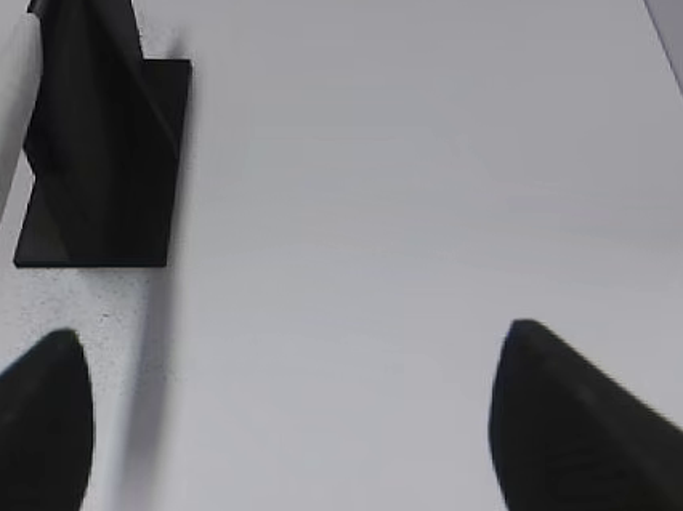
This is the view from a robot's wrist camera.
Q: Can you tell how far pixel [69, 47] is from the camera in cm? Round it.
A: ~34 centimeters.
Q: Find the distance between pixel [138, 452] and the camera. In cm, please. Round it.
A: ~35 centimeters.
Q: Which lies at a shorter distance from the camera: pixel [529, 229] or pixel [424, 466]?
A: Pixel [424, 466].
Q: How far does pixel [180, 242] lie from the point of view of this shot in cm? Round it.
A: ~42 centimeters.
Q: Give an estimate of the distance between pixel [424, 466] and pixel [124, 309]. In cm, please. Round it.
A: ~16 centimeters.
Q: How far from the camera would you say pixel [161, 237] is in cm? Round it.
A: ~42 centimeters.
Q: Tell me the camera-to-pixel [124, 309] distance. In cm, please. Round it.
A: ~39 centimeters.
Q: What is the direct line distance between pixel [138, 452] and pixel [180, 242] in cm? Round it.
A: ~12 centimeters.
